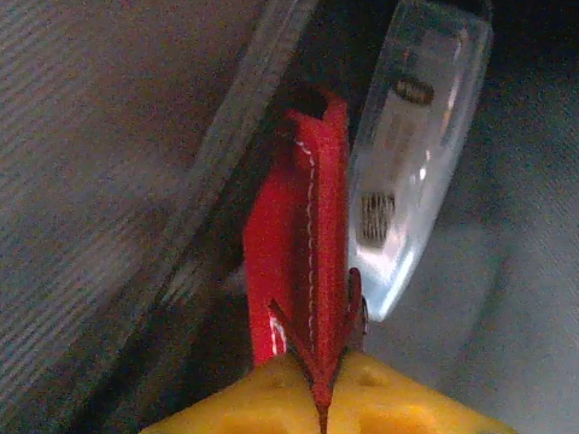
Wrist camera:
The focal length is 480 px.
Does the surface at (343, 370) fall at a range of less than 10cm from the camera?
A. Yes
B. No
A. Yes
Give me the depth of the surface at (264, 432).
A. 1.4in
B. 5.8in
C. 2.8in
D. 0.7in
C. 2.8in
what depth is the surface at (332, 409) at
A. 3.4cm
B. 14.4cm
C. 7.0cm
C. 7.0cm
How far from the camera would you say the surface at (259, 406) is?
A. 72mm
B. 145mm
A. 72mm
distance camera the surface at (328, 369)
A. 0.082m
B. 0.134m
A. 0.082m
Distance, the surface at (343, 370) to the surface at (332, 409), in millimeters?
13mm
